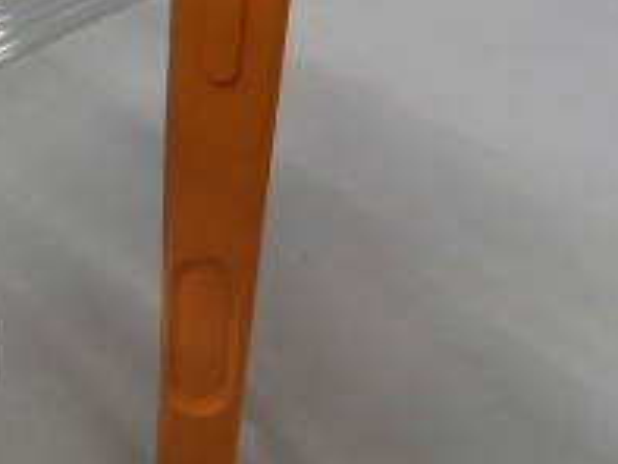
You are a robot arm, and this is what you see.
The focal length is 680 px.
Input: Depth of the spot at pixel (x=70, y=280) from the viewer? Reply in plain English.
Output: From the lens, the spot at pixel (x=70, y=280) is about 19.6 cm away.
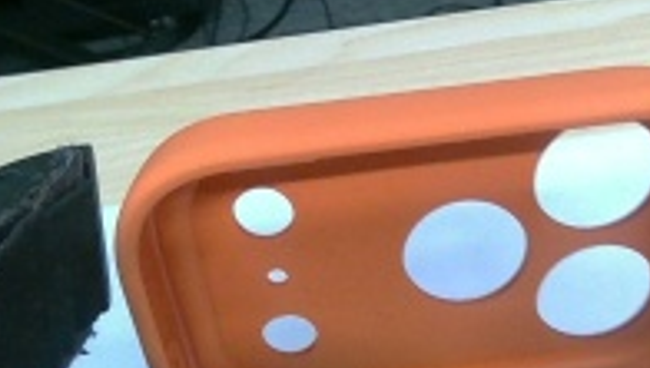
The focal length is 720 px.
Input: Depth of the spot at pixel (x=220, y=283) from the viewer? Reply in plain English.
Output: From the lens, the spot at pixel (x=220, y=283) is about 10.1 cm away.
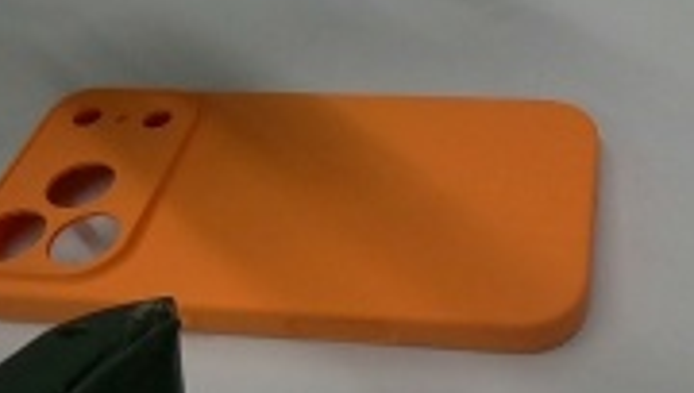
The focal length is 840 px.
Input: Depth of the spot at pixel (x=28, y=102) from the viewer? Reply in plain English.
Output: From the lens, the spot at pixel (x=28, y=102) is about 28.4 cm away.
